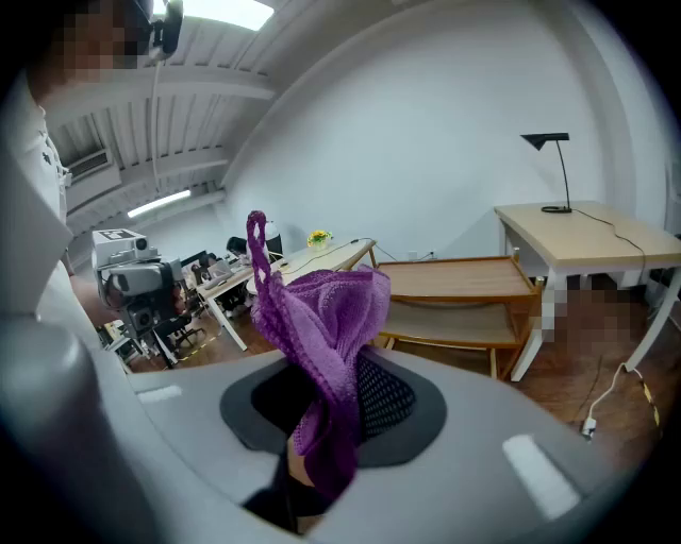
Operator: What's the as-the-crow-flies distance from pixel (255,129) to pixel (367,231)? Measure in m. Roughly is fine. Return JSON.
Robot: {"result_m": 2.2}
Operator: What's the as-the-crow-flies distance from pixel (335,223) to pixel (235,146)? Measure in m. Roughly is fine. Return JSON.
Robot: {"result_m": 2.4}
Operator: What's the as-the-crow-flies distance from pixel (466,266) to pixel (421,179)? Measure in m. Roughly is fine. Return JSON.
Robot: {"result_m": 0.9}
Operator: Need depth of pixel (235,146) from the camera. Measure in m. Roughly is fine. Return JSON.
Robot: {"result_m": 2.1}
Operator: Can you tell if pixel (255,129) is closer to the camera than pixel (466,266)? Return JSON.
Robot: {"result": false}
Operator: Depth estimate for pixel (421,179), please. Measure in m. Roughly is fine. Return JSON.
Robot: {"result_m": 1.1}
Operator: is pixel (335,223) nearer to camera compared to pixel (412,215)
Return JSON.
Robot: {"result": false}
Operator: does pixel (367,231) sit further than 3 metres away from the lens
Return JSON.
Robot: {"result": false}
